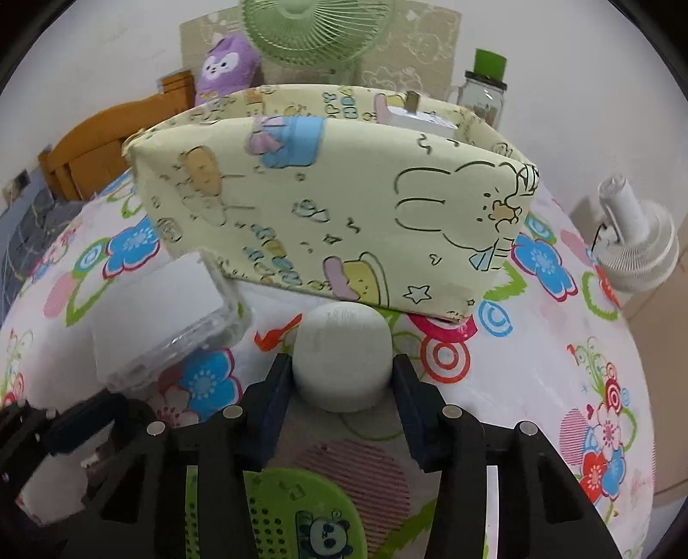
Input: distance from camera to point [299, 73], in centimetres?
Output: Roughly 39.1 centimetres from the viewpoint.
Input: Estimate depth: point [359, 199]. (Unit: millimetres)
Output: Depth: 92 millimetres.
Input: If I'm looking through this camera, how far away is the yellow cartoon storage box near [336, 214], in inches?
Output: 3.9 inches or so.
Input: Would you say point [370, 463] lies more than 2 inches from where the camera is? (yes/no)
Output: Yes
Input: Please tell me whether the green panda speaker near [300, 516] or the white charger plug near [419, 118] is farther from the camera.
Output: The white charger plug is further.
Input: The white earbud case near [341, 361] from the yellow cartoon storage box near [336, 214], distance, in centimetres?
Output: It's about 5.9 centimetres.
